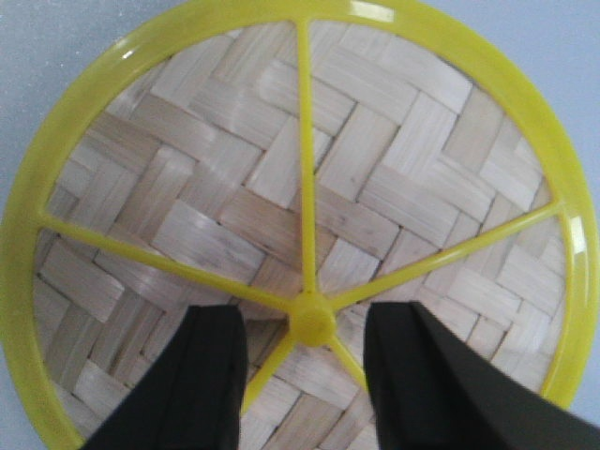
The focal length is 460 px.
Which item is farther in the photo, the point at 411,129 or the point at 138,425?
the point at 411,129

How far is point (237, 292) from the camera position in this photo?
0.487 feet

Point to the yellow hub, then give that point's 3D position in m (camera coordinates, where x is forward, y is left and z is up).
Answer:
(312, 323), at (0.142, -0.005, -0.034)

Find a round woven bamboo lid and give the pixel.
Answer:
[375,187]

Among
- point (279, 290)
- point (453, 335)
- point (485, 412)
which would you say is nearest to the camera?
point (485, 412)

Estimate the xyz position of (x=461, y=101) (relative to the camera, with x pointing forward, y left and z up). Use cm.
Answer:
(16.2, -5.7, 3.9)

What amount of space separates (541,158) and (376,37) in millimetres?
74

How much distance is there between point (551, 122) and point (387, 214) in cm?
7.3

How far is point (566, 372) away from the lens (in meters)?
0.17

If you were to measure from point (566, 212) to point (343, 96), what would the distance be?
9.3 centimetres

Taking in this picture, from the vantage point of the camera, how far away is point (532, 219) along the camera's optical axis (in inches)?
6.54

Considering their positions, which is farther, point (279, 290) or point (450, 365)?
point (279, 290)

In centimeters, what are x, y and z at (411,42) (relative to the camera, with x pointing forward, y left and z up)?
(16.2, -4.0, 6.0)

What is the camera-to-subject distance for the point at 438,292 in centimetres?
15.6

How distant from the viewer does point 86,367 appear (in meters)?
0.16

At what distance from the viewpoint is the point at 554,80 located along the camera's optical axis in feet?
0.62

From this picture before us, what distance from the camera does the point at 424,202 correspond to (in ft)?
0.51

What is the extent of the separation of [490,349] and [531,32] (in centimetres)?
12.5

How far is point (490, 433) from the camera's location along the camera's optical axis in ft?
0.23
